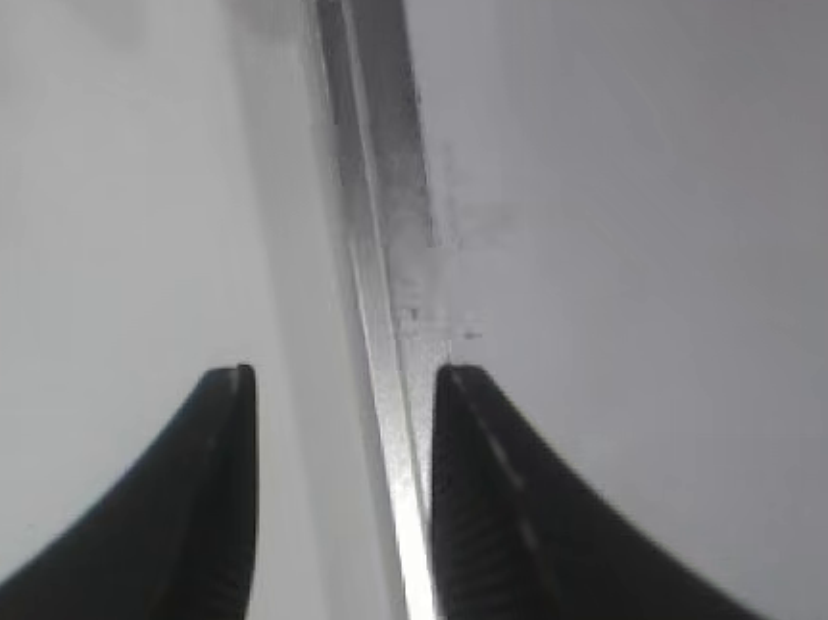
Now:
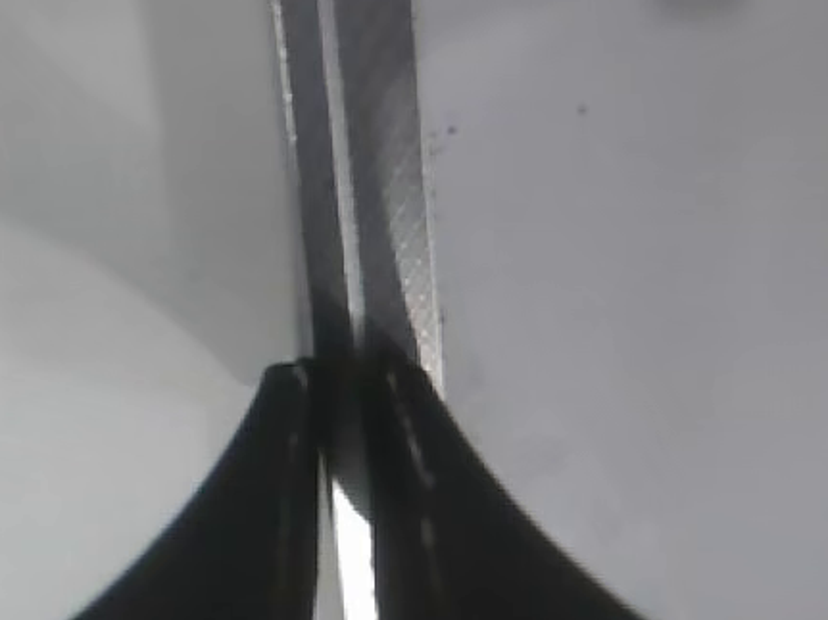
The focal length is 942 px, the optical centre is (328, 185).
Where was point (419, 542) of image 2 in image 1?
on the gripper
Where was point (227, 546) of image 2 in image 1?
on the gripper
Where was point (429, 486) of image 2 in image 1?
on the gripper
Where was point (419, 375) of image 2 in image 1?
on the gripper
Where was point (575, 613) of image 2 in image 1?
on the gripper
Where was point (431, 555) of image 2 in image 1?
on the gripper
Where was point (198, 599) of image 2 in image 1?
on the gripper
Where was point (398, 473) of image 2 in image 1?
on the gripper
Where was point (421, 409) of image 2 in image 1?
on the gripper
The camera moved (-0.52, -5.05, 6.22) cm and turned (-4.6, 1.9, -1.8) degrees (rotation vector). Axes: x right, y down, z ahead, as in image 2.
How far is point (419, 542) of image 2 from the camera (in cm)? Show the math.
Same point in image 1: it moves with the camera, so can't triangulate
Depth ≈ 8.0 cm
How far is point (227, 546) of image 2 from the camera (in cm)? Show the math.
Same point in image 1: it moves with the camera, so can't triangulate
Depth ≈ 7.7 cm
